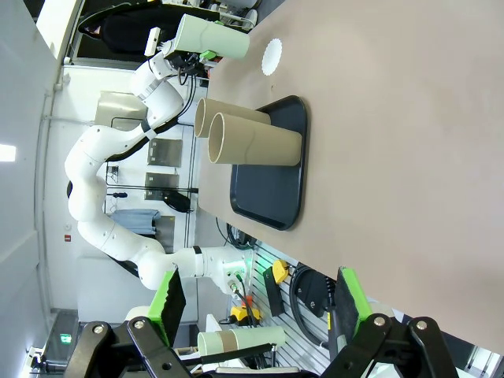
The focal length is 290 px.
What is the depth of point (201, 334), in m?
0.721
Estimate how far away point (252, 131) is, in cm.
45.5
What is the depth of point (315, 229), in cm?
47.3
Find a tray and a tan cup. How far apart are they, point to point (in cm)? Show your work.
Tray: pixel (266, 192), depth ≈ 63.3 cm
Tan cup: pixel (239, 141), depth ≈ 44.4 cm
Offset in the image plane ≈ 9.4 cm
Depth offset = 63.3 − 44.4 = 18.9 cm
Total distance = √(offset in the image plane² + depth offset²) = √(9.4² + 18.9²) = 21.1 cm
